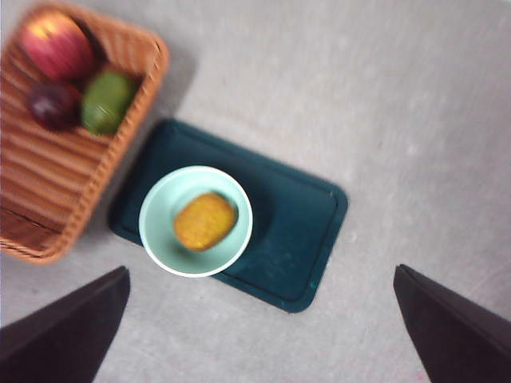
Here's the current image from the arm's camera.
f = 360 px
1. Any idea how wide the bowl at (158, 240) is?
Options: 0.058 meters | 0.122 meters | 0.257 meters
0.122 meters
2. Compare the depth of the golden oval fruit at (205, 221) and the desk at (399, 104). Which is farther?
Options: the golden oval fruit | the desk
the desk
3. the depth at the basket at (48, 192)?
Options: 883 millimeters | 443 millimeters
443 millimeters
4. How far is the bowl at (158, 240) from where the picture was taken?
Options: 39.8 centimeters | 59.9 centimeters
39.8 centimeters
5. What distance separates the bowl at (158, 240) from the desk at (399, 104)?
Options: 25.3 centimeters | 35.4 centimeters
35.4 centimeters
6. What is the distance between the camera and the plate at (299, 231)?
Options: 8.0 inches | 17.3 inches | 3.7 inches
17.3 inches
